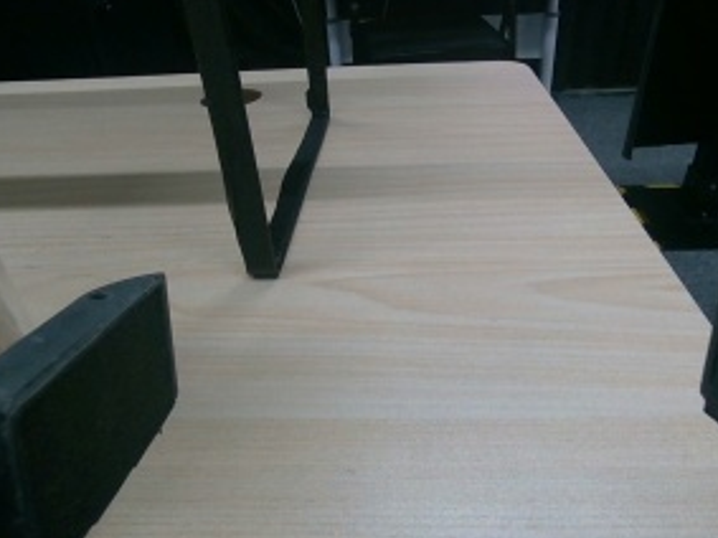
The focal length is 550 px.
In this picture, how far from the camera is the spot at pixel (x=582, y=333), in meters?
Its depth is about 0.268 meters.
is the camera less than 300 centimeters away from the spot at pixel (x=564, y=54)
Yes
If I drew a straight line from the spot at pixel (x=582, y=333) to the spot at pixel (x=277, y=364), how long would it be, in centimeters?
About 14.9 centimeters apart.
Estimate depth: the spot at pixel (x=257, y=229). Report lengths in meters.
0.314 meters.
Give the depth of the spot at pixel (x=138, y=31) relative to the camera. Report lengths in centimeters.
Roughly 179.7 centimeters.
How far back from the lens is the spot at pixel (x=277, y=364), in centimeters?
It's about 26.5 centimeters away.
